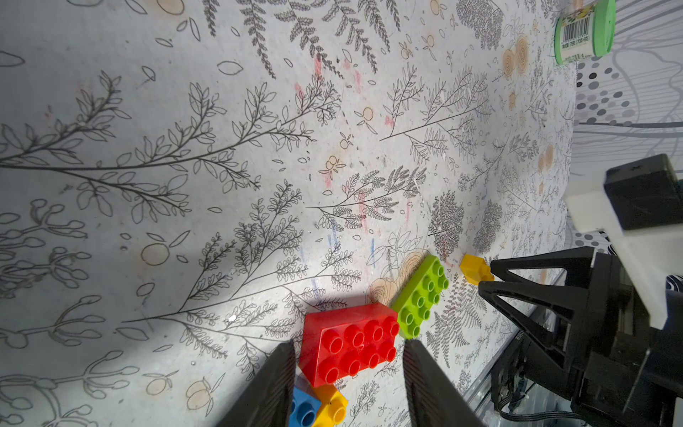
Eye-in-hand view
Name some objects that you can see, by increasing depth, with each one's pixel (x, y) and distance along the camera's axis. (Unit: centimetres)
blue toy brick: [305, 407]; 12.8 cm
red toy brick: [336, 344]; 13.7 cm
yellow toy brick: [332, 412]; 13.9 cm
green toy brick: [414, 304]; 19.3 cm
green-lidded plastic container: [588, 31]; 32.3 cm

